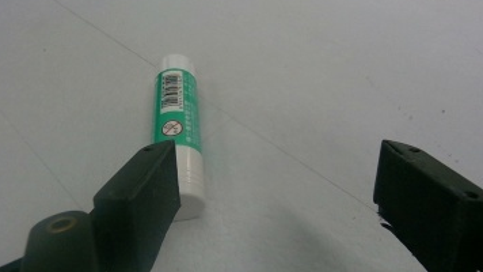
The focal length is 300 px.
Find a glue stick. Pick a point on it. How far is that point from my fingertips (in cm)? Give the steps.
Where the fingertips would meet: at (273, 165), depth ≈ 11.2 cm
Glue stick: at (175, 116), depth ≈ 14.4 cm
Forward = object depth - fingertip depth = 14.4 - 11.2 = 3.2 cm
Right of the fingertips ≈ -4.5 cm
Down from the fingertips ≈ -2.2 cm
Total distance = sqrt(forward^2 + right^2 + down^2) = sqrt(3.2^2 + (-4.5)^2 + (-2.2)^2) = 5.9 cm
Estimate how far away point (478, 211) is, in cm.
6.4
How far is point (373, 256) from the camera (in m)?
0.126
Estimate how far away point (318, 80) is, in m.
0.197
